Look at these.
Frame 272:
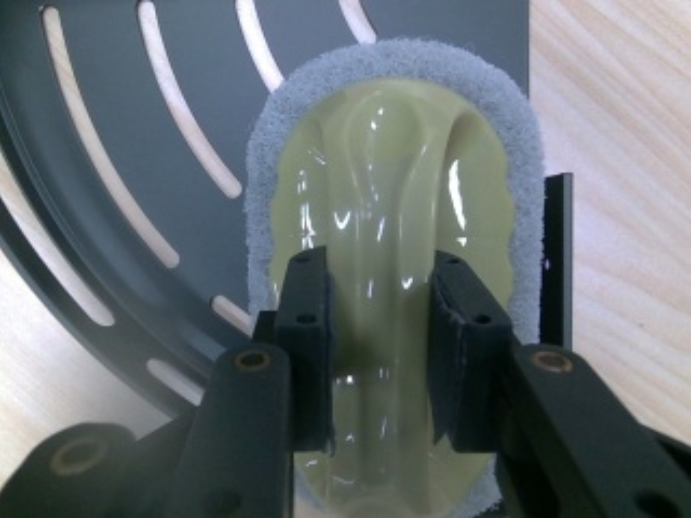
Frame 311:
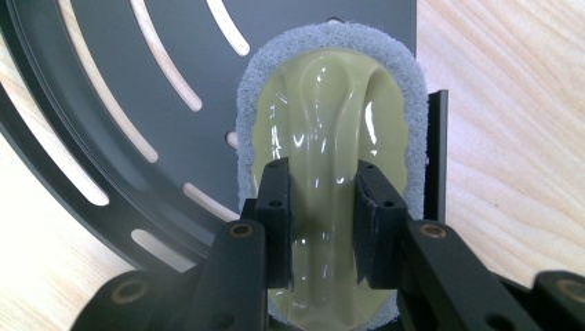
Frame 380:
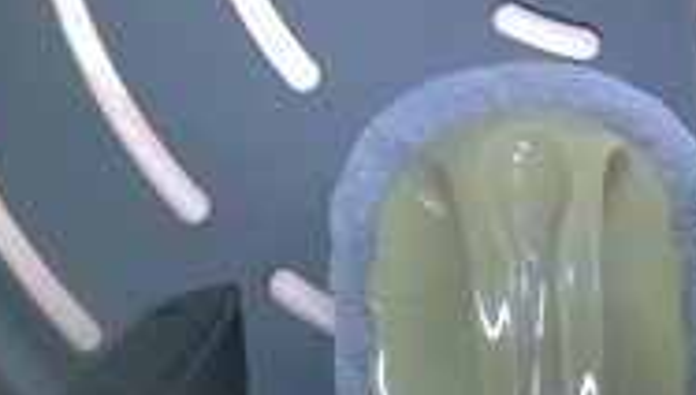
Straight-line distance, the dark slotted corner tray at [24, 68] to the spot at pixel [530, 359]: 0.15 m.
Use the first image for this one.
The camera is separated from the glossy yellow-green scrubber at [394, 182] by 0.10 m.
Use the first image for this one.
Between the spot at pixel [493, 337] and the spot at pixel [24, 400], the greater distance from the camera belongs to the spot at pixel [24, 400].
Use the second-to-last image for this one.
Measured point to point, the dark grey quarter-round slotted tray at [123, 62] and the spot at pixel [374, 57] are 0.14 m apart.
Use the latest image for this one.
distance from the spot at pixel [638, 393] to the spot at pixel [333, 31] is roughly 0.11 m
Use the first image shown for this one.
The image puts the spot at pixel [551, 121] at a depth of 0.19 m.
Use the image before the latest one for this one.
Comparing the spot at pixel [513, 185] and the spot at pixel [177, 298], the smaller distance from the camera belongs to the spot at pixel [177, 298].
